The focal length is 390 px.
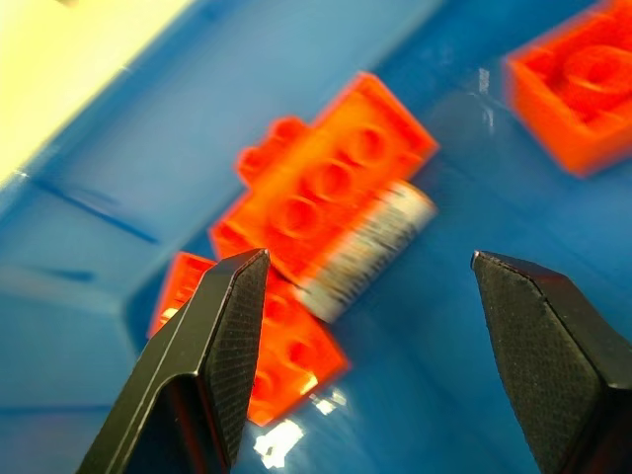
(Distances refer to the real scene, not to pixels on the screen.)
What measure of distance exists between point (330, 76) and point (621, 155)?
0.10 m

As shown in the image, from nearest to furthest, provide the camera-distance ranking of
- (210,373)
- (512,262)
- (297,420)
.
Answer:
(210,373)
(512,262)
(297,420)

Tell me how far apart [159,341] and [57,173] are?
0.08 metres

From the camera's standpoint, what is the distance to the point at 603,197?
0.10 metres

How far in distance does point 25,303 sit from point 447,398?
0.450ft

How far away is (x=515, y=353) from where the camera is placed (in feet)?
0.26

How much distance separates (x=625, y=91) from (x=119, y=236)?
0.16m

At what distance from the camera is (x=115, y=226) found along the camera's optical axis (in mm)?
137

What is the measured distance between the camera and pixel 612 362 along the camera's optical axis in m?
0.06

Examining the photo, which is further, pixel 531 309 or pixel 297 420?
pixel 297 420

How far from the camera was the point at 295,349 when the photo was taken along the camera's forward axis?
0.373 ft

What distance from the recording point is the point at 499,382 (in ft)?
0.31

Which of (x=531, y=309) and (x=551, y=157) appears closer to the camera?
(x=531, y=309)

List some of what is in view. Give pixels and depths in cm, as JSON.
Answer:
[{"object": "long orange brick", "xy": [331, 183], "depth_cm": 12.6}]

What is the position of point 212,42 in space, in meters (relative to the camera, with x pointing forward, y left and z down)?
(0.117, 0.030, -0.059)

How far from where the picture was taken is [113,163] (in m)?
0.12

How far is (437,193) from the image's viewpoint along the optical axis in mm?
123

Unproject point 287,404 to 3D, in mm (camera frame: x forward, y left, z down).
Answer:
(111, 7, 48)
